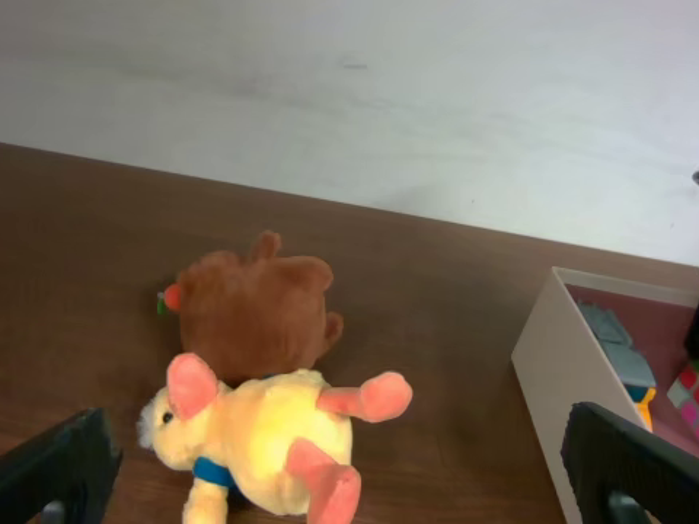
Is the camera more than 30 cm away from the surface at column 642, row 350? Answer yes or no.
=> Yes
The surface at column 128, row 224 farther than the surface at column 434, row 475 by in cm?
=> 19.7 cm
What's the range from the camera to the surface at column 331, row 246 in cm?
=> 51.9 cm
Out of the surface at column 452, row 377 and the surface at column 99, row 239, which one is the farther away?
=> The surface at column 99, row 239
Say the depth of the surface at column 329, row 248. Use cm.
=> 51.6 cm
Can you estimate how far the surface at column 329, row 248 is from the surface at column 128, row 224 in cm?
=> 21.1 cm
